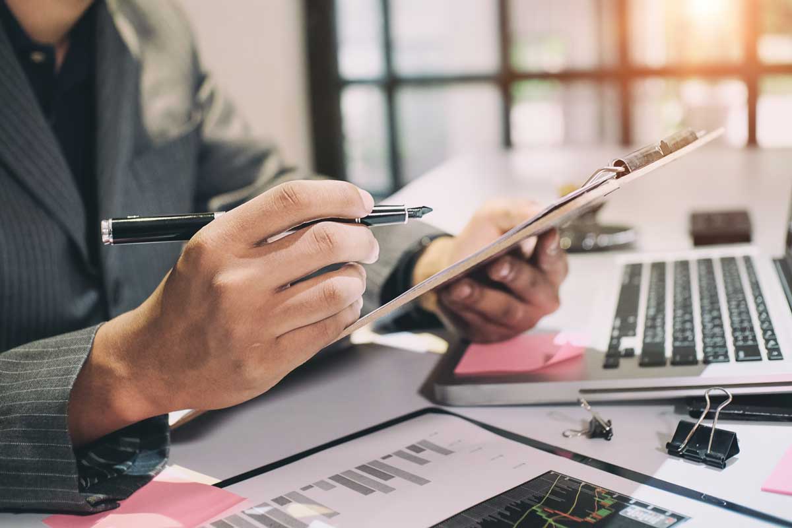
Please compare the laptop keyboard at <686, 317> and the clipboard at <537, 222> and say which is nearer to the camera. the clipboard
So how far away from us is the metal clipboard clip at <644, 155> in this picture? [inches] approx. 24.5 in
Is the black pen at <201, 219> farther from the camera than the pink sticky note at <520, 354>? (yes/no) no
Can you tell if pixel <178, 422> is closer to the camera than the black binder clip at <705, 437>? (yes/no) no
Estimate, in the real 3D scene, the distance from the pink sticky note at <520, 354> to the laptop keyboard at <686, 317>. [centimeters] approx. 9.8 cm
